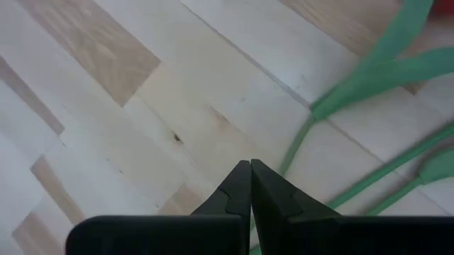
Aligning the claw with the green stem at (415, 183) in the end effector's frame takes 10.0 cm right and 2.2 cm down.
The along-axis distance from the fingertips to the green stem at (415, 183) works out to 1.9 cm.
